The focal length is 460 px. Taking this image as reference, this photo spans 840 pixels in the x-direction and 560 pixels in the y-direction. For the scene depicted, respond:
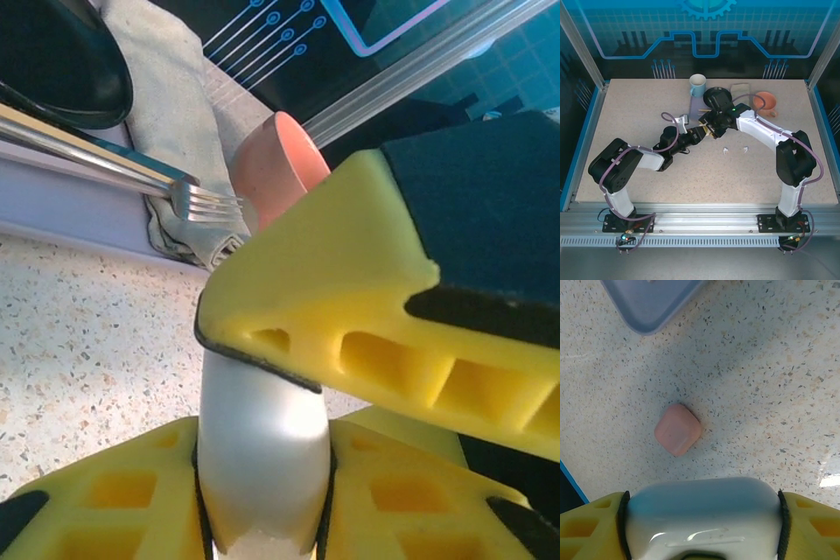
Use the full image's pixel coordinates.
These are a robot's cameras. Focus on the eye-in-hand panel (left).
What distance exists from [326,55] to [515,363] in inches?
25.87

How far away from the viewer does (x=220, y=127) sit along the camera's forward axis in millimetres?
480

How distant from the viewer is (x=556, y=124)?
7.6cm

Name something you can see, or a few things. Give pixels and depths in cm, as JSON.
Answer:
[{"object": "grey cloth", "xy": [166, 93], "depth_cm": 34.7}, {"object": "lavender tray", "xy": [3, 198], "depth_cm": 20.6}, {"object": "white rounded charging case", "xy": [262, 432], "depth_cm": 6.3}, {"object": "metal fork", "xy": [201, 196], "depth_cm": 32.3}]

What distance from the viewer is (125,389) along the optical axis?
22.6 cm

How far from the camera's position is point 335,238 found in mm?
63

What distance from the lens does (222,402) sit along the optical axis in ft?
0.22

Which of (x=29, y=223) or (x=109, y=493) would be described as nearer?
(x=109, y=493)

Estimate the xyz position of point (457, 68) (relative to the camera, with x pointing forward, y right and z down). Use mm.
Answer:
(683, 263, -315)

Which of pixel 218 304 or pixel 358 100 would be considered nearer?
pixel 218 304

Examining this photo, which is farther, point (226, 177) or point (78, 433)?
point (226, 177)

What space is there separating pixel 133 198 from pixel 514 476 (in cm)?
25.5

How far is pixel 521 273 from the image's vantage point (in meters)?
0.05

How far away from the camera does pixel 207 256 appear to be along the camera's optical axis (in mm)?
280

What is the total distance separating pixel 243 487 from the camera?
2.46 inches

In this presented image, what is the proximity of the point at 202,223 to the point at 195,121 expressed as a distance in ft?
0.35

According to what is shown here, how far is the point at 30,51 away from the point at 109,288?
0.467 feet

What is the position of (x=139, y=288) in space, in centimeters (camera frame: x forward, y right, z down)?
(26.7, -8.4, 0.5)
